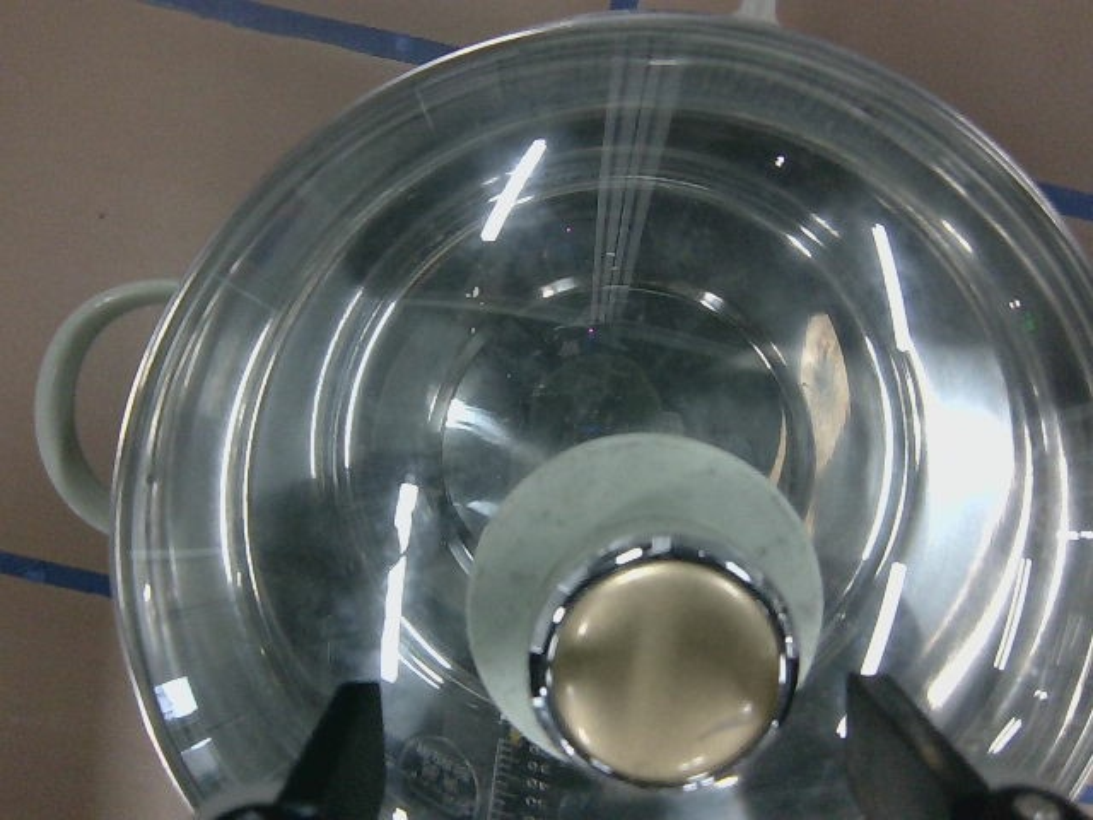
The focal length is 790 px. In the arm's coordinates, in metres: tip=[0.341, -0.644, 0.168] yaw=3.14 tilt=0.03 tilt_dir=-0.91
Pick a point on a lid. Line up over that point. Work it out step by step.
Lid: at (701, 229)
Spot straight below the gripper: (608, 696)
Error right in the picture ≈ 0.036 m
Error up in the picture ≈ 0.104 m
Picture right, in the arm's axes = (cos(yaw), sin(yaw)) = (cos(3.14), sin(3.14)) = (-1.000, 0.002)
Picture up, in the arm's axes = (-sin(yaw), cos(yaw)) = (-0.002, -1.000)
Move = error right × picture right + error up × picture up = 0.036 × (-1.000, 0.002) + 0.104 × (-0.002, -1.000) = (-0.036, -0.104) m
New position = tip + move = (0.341, -0.644) + (-0.036, -0.104) = (0.305, -0.748) m
Length of the move = √((-0.036)² + (-0.104)²) = 0.110 m
Already lined up (within 0.02 m)? 0.110 ≥ 0.02, so no
